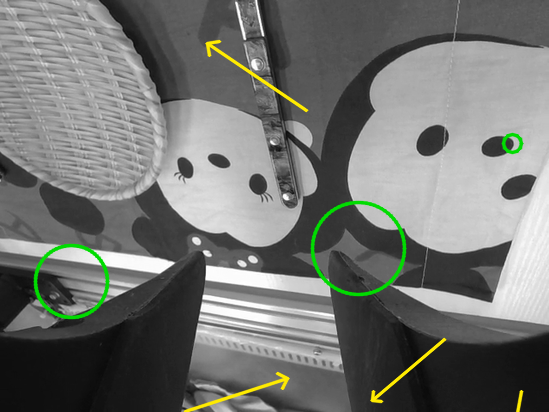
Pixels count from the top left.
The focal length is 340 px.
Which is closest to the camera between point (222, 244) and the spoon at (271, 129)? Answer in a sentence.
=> The spoon at (271, 129) is nearer.
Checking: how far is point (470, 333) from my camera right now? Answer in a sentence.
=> Its depth is about 6.2 cm.
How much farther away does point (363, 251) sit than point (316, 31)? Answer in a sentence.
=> That's about 9.5 cm.
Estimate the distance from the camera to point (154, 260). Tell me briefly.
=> Looks like 36.1 cm.
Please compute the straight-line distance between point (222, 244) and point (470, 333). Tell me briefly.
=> Looks like 25.4 cm.
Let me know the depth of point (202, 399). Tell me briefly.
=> 58.4 cm or so.
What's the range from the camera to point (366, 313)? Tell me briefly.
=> About 9.2 cm.
